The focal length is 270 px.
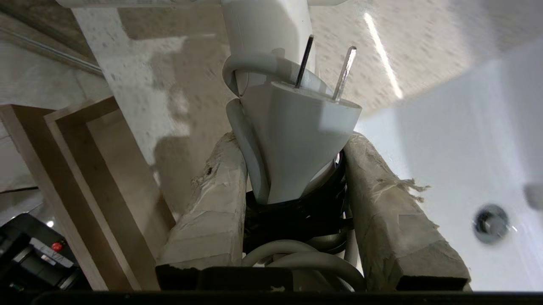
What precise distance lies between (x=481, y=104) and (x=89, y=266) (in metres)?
0.702

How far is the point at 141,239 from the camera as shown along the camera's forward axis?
692 mm

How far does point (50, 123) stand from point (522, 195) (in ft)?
2.735

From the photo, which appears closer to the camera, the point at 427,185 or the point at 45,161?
the point at 427,185

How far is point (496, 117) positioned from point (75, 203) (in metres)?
0.733

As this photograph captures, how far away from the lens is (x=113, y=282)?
1.841 ft

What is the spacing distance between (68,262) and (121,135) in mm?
364

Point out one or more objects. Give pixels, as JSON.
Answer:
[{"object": "plug", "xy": [292, 140]}]

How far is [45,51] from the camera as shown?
0.828 m

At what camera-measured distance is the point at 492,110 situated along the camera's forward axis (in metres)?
0.353

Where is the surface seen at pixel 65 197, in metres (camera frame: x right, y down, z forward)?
(-0.408, 0.086, 0.533)

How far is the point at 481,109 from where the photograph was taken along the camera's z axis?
13.96 inches

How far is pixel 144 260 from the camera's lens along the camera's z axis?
67.3 centimetres

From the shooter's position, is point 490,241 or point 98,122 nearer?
point 490,241

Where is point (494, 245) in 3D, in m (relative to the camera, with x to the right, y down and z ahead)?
(0.304, 0.126, 0.379)

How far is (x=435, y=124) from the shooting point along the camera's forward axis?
0.354m

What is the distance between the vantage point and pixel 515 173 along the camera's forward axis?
368 millimetres
